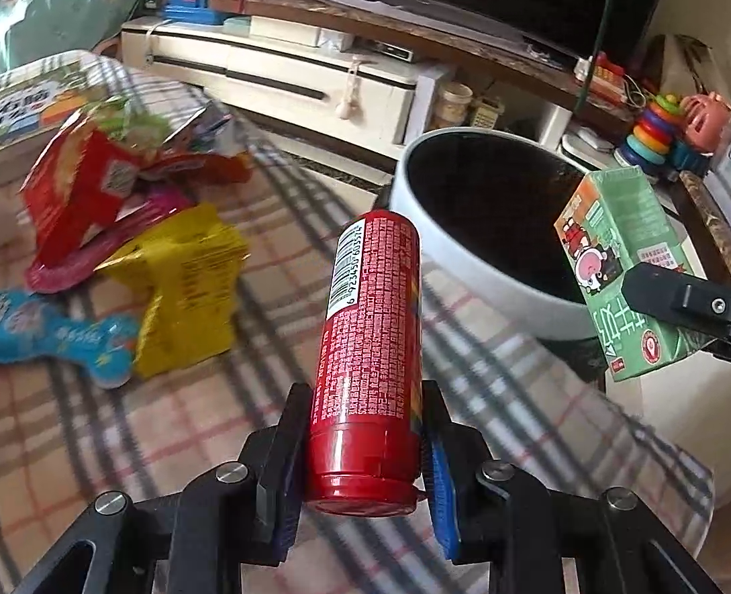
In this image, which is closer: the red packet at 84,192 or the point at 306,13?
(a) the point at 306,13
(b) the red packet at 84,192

b

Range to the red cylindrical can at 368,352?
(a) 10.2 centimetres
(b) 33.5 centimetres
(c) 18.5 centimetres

a

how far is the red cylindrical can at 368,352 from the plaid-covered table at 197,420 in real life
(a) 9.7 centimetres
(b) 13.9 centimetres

a

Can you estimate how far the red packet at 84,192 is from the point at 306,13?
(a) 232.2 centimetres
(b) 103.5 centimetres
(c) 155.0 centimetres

b

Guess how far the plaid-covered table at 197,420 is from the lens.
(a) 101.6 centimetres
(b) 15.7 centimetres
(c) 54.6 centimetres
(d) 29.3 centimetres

b

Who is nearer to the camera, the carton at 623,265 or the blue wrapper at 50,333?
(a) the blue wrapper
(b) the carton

b

